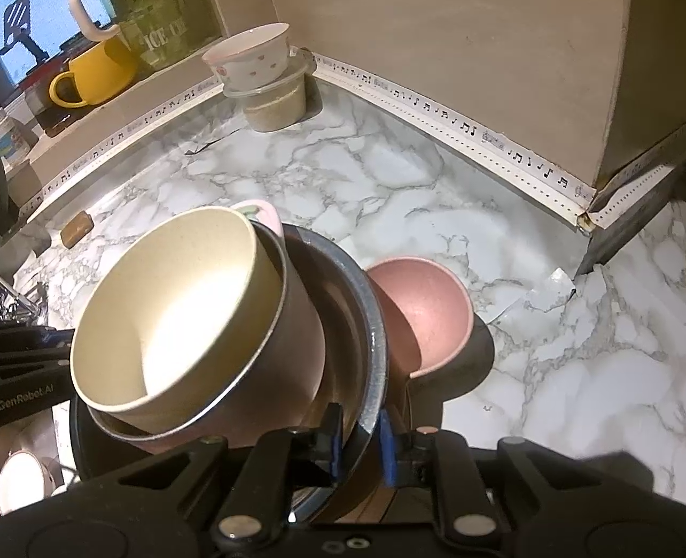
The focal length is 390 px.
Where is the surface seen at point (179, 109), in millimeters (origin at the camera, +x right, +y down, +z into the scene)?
(-231, -243, 496)

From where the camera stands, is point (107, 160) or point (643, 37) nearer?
point (643, 37)

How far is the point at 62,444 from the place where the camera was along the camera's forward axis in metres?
0.27

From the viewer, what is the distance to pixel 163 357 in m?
0.18

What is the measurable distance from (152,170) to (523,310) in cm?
50.4

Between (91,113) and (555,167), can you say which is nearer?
(555,167)

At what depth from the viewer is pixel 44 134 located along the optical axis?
1.530 feet

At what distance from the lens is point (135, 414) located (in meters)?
0.12

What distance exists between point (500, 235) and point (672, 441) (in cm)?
20.9

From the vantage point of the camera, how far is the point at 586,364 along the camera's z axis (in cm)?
22.7

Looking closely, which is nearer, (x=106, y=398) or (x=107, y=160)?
(x=106, y=398)

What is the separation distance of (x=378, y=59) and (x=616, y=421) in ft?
1.23

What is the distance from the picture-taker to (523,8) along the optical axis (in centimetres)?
18.4

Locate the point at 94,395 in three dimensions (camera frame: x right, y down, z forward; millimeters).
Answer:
(-109, 47, 144)

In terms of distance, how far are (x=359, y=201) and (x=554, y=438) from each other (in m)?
0.26

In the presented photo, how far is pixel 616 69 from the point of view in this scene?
0.16m

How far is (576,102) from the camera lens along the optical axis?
19.6cm

